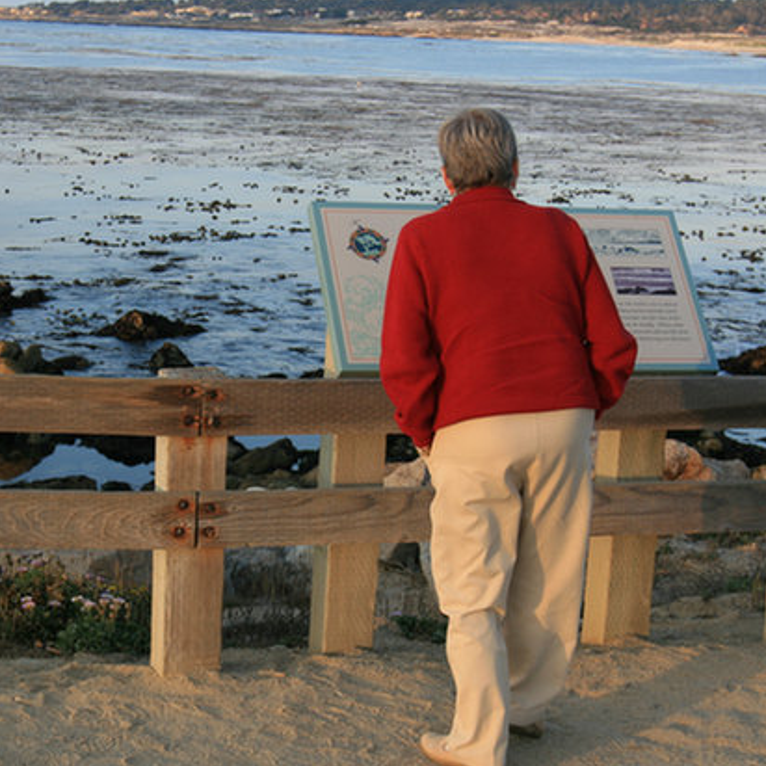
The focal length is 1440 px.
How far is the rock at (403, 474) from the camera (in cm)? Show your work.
Edge pixels: (382, 480), (429, 475)
Physical size ~ 30.7 cm
Size in pixels = sqrt((429 - 382)**2 + (480 - 475)**2) = 47 px
Depth = focal length * physical size / size in pixels = 1440 * 30.7 / 47 = 940.6 cm
